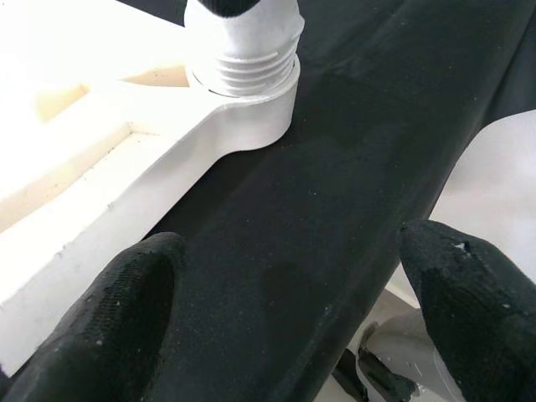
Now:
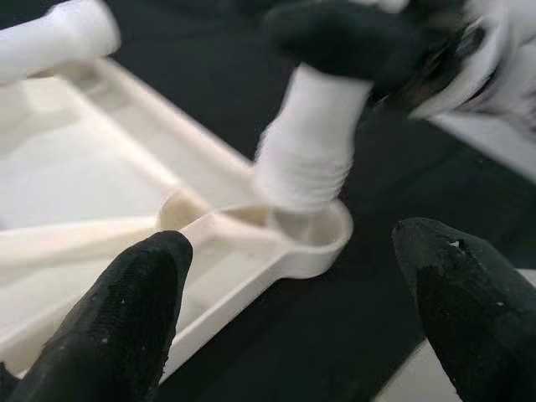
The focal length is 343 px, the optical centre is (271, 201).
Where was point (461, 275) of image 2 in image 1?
on the gripper
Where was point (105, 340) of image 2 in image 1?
on the gripper
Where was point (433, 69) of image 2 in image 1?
out of view
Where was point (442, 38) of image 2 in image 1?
out of view
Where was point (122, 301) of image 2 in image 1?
on the gripper
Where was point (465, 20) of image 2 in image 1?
out of view
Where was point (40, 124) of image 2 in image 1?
out of view
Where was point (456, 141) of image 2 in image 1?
out of view
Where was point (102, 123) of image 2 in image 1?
out of view
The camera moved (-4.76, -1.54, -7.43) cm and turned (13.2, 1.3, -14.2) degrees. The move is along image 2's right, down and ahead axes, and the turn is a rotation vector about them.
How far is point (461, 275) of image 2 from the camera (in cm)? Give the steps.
Match in image 1: it moves with the camera, so can't triangulate
Estimated depth: about 7.1 cm
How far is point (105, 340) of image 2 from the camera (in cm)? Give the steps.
Match in image 1: it moves with the camera, so can't triangulate
Estimated depth: about 6.0 cm
